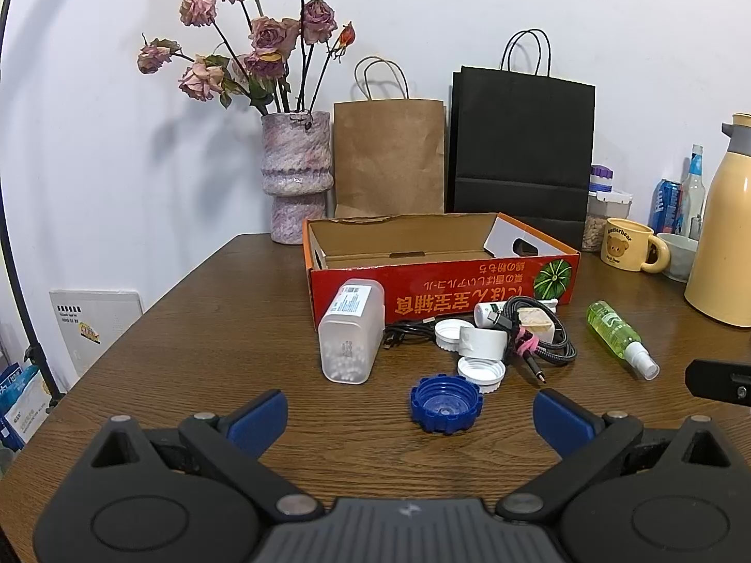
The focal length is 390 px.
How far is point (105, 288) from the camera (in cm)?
82.6
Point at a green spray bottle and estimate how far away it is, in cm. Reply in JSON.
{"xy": [621, 337], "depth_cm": 35.9}
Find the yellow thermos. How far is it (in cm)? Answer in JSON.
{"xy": [734, 231], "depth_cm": 39.8}
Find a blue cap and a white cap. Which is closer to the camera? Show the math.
Blue cap: pixel (446, 410), depth ≈ 27.9 cm
White cap: pixel (481, 372), depth ≈ 31.9 cm
Depths: 27.9 < 31.9
Answer: blue cap
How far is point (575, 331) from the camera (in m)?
0.418
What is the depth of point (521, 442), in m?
0.262
